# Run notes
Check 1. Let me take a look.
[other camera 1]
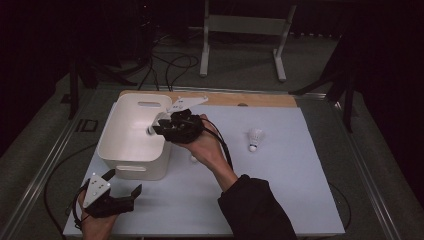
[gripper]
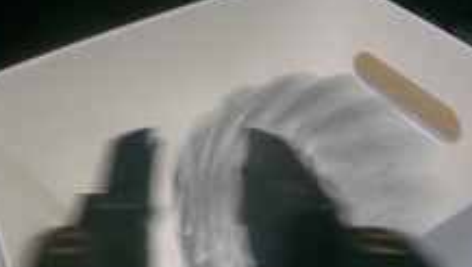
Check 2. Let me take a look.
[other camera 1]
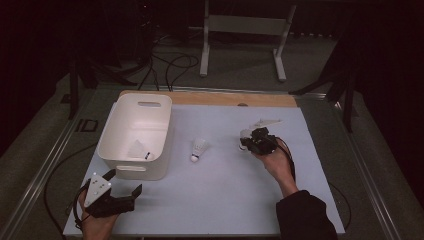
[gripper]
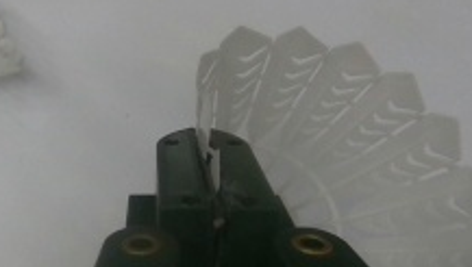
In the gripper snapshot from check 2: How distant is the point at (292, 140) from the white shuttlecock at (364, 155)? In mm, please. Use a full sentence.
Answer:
The 3D distance between the white shuttlecock at (364, 155) and the point at (292, 140) comes to 24 mm.
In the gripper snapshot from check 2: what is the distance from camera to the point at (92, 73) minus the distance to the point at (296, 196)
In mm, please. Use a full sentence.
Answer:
The difference in camera distance, the point at (92, 73) minus the point at (296, 196), is 37 mm.
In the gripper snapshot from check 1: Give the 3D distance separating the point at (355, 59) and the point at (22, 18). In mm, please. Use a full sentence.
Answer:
The estimated distance from the point at (22, 18) to the point at (355, 59) is 1091 mm.
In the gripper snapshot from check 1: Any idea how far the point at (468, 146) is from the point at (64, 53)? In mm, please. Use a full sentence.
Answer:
The 3D distance between the point at (468, 146) and the point at (64, 53) comes to 231 mm.
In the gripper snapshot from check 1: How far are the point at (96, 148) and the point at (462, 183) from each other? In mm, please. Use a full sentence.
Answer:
In the real scene, the point at (96, 148) and the point at (462, 183) are separated by 224 mm, point to point.
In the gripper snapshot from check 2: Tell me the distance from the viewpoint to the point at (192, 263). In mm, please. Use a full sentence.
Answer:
The z-distance from the camera to the point at (192, 263) is 80 mm.
